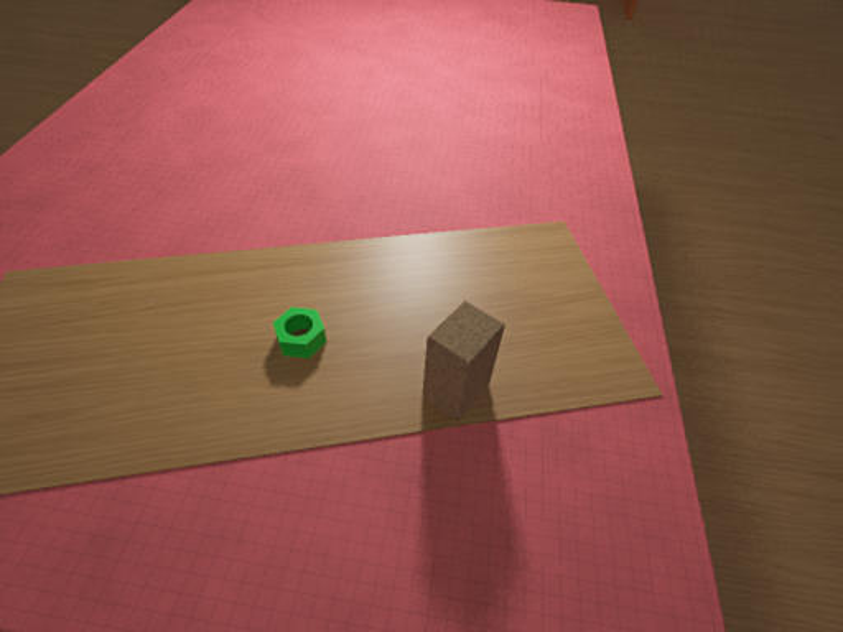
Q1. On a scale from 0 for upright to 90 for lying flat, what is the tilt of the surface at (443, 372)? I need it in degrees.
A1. 0°

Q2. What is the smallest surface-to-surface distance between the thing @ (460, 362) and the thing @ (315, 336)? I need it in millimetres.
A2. 98 millimeters

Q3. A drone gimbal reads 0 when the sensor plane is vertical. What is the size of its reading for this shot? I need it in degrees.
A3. 50°

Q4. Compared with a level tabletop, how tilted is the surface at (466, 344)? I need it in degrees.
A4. 0°

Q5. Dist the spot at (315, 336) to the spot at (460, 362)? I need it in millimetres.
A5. 139 millimeters

